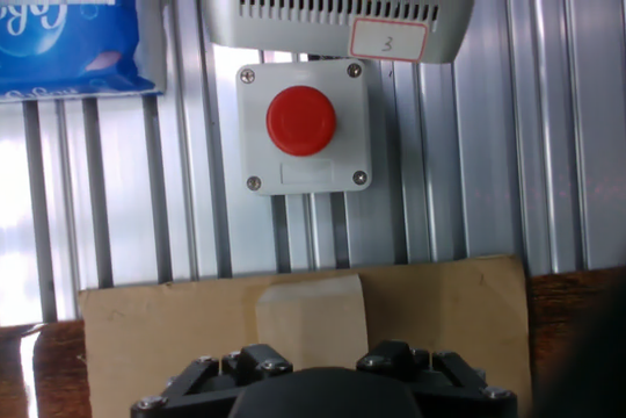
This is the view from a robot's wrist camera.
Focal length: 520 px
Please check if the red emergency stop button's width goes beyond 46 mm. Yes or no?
no
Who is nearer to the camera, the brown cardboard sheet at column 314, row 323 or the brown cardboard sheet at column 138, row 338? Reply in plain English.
Pretty sure it's the brown cardboard sheet at column 314, row 323.
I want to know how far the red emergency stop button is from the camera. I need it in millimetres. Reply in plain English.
The depth is 250 mm.
